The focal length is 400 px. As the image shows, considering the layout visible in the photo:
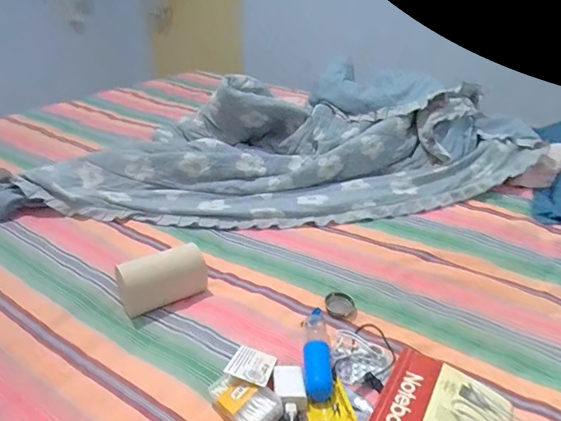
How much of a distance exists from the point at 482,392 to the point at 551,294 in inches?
11.78

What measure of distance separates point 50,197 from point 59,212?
53 millimetres

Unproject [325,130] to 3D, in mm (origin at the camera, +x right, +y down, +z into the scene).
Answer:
(125, -223, 1114)

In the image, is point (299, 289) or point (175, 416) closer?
point (175, 416)

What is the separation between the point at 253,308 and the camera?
0.63 metres

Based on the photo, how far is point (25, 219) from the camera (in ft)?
2.58

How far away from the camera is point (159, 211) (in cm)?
85.5

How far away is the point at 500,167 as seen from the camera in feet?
3.30

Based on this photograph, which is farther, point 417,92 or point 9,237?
point 417,92

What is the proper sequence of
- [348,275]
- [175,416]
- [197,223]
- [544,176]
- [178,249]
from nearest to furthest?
[175,416], [178,249], [348,275], [197,223], [544,176]

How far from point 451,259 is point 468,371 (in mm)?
273

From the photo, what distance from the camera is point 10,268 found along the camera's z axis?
0.69 m

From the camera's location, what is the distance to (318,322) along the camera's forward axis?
60.5cm

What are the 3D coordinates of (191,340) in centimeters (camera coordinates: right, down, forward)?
(-13.2, 19.3, 58.0)

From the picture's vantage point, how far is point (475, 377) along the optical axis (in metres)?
0.54

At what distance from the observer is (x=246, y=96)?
3.371 feet

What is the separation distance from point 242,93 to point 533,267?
0.75 meters

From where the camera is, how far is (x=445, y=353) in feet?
1.90

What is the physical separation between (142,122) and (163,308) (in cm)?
102.8

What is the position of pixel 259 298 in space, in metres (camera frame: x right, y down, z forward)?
(-0.035, 0.144, 0.649)

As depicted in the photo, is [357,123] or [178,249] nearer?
[178,249]

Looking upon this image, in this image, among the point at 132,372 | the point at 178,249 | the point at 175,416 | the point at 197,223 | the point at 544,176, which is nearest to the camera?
the point at 175,416

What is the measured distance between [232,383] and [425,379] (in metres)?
0.25
